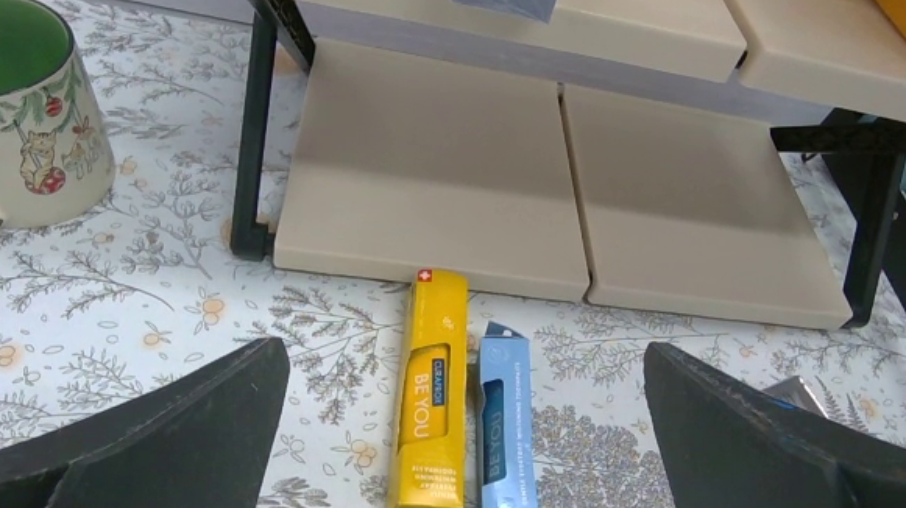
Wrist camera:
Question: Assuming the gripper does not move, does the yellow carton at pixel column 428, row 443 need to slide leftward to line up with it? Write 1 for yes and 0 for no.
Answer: 0

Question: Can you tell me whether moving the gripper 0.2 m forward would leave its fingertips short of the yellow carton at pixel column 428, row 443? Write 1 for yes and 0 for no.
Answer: 0

